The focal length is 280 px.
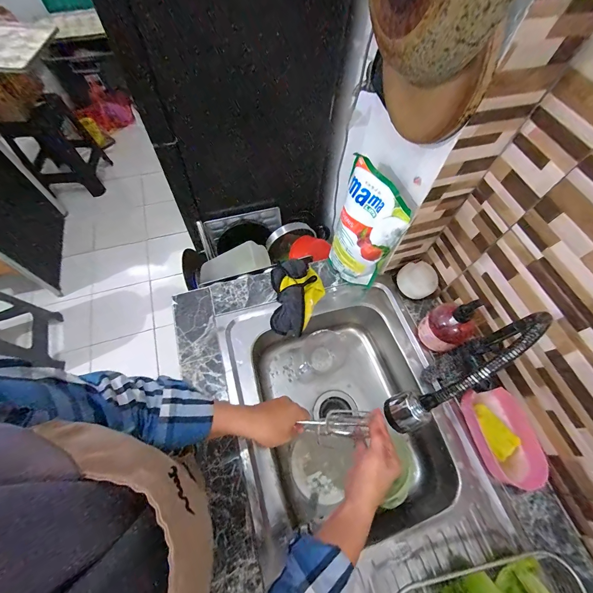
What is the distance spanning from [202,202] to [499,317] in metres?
0.934

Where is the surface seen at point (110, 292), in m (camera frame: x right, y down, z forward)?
(-1.008, -0.019, 1.509)

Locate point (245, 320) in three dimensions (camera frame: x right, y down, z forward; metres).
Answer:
(-0.116, 0.053, 0.628)

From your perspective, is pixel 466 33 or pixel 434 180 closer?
pixel 466 33

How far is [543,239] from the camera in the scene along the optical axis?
402 millimetres

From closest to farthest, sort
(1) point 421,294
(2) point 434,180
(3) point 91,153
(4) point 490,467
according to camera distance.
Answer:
(2) point 434,180 < (4) point 490,467 < (1) point 421,294 < (3) point 91,153

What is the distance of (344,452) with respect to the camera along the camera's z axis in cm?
53.2

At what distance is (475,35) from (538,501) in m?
0.690

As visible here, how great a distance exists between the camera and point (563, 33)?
0.296m

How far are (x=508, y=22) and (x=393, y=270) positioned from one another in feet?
1.495

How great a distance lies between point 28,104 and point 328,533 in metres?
2.144

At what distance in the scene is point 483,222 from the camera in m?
0.494

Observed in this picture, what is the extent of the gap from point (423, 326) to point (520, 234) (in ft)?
0.795

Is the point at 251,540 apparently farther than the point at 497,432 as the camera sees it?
No

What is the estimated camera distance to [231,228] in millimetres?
1093

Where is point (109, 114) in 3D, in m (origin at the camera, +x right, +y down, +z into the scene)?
(-1.362, -1.327, 2.027)

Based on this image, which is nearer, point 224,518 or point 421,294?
point 224,518

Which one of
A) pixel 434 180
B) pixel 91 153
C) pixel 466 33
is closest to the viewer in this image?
pixel 466 33

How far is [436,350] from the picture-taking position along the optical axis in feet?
1.915

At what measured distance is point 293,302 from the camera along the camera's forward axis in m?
0.643

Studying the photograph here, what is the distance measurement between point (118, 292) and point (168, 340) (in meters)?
0.397

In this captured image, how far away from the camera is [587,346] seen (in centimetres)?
38.2

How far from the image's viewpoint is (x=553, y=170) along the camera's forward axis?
37.0cm
